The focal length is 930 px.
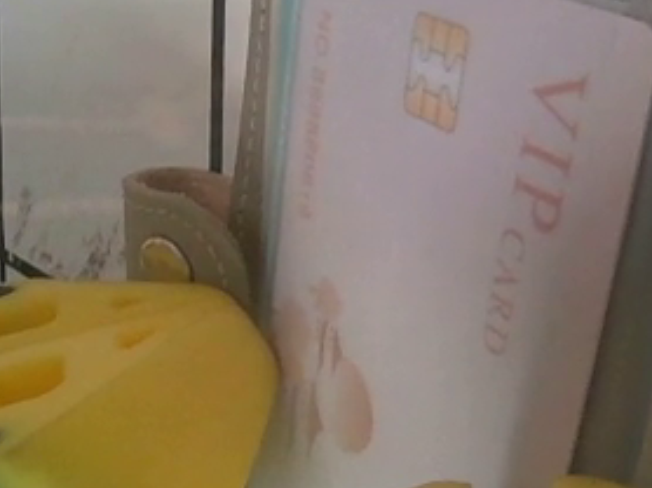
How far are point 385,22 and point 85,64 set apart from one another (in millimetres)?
105

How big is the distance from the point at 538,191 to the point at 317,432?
53 millimetres

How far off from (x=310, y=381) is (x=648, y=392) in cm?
5.2

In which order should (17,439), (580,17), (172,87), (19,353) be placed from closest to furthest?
1. (580,17)
2. (17,439)
3. (19,353)
4. (172,87)

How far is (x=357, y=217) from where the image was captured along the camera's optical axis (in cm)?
11.0

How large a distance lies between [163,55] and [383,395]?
8.3 centimetres

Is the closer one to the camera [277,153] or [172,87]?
[277,153]

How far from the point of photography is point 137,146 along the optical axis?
17.8 centimetres

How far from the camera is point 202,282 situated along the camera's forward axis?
13.7 centimetres

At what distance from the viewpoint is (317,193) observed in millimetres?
117

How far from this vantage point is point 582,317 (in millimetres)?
83

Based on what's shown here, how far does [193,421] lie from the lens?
12.0 cm

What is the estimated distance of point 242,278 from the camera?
13.2 centimetres

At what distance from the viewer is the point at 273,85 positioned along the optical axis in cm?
12.4

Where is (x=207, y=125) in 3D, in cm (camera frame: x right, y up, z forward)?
(-1.9, 2.0, 15.7)

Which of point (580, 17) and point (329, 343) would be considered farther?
point (329, 343)

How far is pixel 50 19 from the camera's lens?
7.98 inches

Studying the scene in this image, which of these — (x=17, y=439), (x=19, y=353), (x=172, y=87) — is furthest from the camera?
(x=172, y=87)

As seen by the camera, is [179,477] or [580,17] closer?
[580,17]

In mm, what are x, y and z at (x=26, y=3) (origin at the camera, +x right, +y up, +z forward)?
(-64, 53, 212)

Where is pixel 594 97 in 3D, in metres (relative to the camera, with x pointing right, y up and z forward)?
(0.024, 0.013, 0.079)

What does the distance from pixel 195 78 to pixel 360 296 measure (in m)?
0.06

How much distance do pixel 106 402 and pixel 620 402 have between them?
5.9 centimetres
